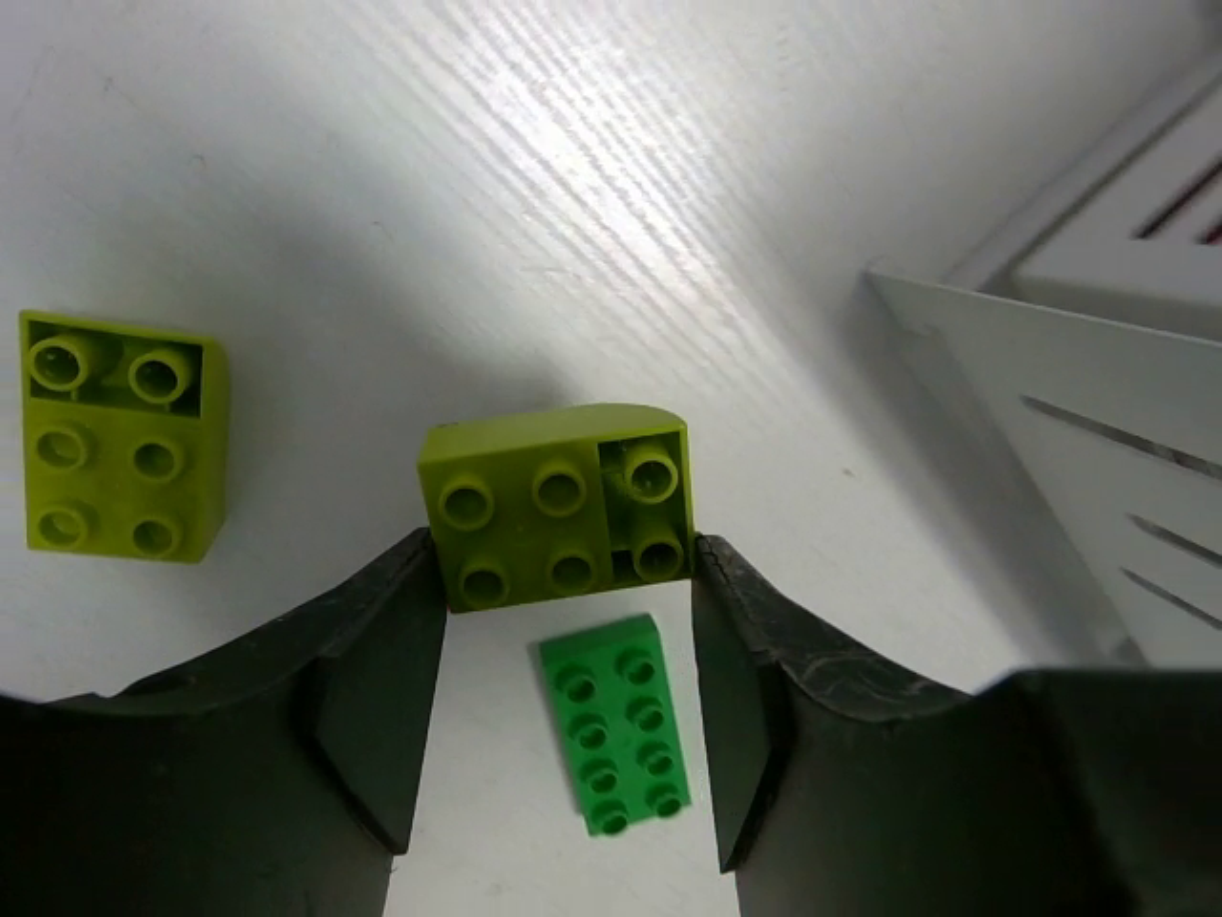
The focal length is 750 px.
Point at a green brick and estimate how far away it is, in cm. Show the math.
Position in the image: (554, 505)
Edge pixels: (430, 522), (688, 483)
Span in the image = √((688 − 430)² + (522 − 483)²) = 261 px
True span ≈ 4.7 cm
Depth = focal length × true span ÷ span in the image = 750 × 4.7 ÷ 261 = 13.5 cm
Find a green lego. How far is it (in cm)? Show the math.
Position in the image: (125, 405)
Edge pixels: (116, 554), (125, 325)
Span in the image = √((125 − 116)² + (554 − 325)²) = 229 px
True span ≈ 4.5 cm
Depth = focal length × true span ÷ span in the image = 750 × 4.5 ÷ 229 = 14.7 cm
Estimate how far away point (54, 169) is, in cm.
14.0
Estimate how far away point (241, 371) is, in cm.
15.9
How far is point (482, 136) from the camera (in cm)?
15.3
